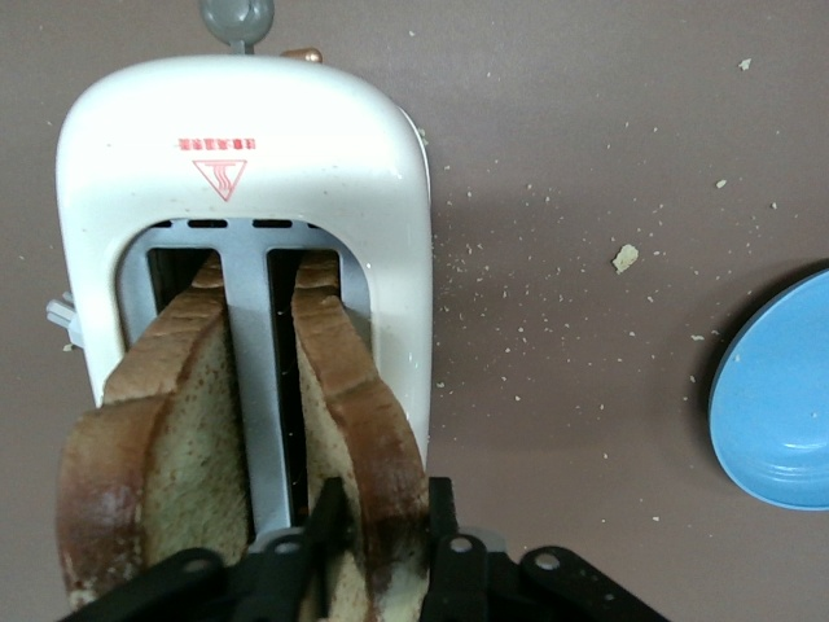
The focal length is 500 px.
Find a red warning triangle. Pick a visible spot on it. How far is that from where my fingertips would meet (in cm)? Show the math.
Where the fingertips would meet: pixel (387, 506), depth ~ 16.4 cm
Red warning triangle: pixel (223, 174), depth ~ 16.0 cm
Ahead = object depth - fingertip depth = 16.0 - 16.4 = -0.4 cm
Right of the fingertips ~ -5.2 cm
Down from the fingertips ~ -10.8 cm
Straight-line distance = sqrt(ahead**2 + right**2 + down**2) = sqrt((-0.4)**2 + (-5.2)**2 + (-10.8)**2) = 12.0 cm
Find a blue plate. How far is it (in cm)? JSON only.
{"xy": [770, 398], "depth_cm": 36.8}
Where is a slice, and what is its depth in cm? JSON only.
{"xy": [360, 443], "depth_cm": 13.9}
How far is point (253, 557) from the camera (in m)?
0.11
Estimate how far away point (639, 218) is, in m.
0.33
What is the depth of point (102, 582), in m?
0.12
